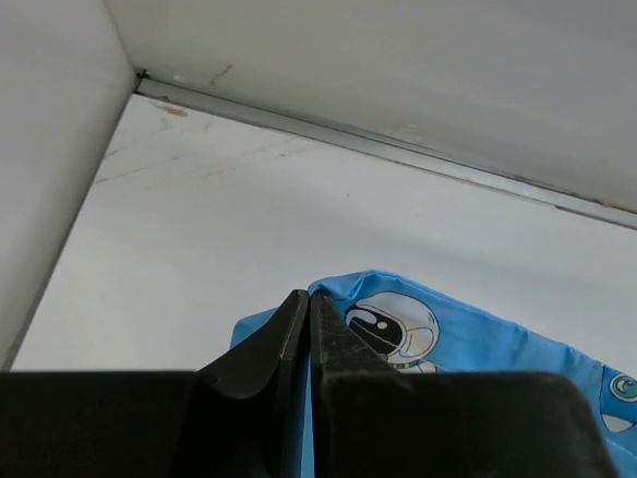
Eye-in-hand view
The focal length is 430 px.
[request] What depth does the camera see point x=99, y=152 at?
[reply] Point x=99, y=152 sits about 19.5in away.
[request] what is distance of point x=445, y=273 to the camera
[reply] Approximately 19.7in.
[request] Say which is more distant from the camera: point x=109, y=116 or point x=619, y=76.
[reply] Point x=109, y=116 lies farther out.
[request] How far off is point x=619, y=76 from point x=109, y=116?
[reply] About 21.4in, straight-line.
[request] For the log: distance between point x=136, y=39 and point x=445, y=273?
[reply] Roughly 17.4in.
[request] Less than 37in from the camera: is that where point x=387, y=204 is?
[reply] Yes.
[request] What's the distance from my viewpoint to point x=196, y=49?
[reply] 18.8in or so.
